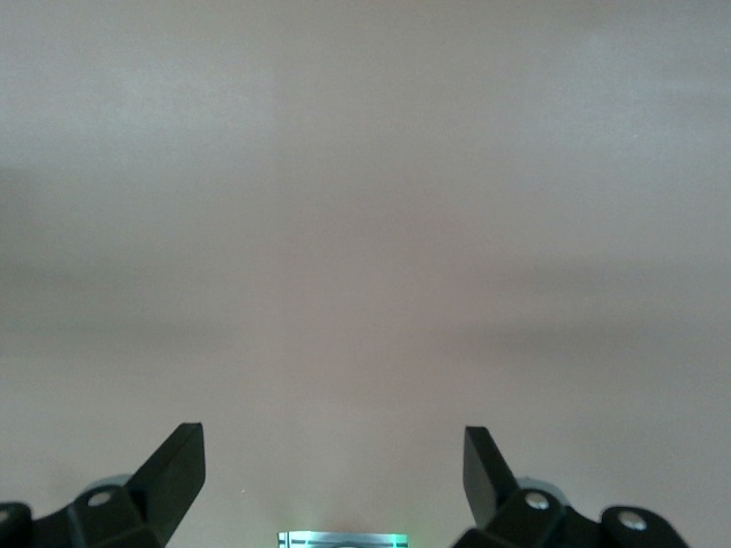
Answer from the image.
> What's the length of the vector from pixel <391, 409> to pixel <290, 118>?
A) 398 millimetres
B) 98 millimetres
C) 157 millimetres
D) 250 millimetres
A
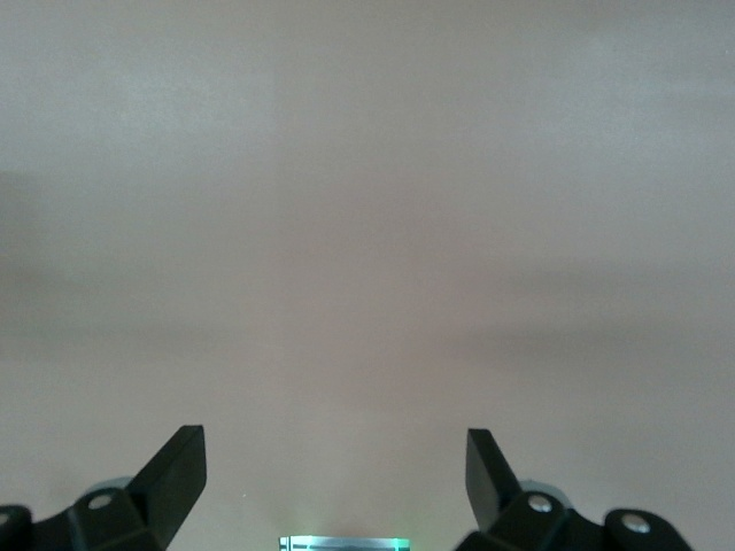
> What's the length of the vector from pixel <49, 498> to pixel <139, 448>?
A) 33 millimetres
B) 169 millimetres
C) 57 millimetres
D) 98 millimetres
B
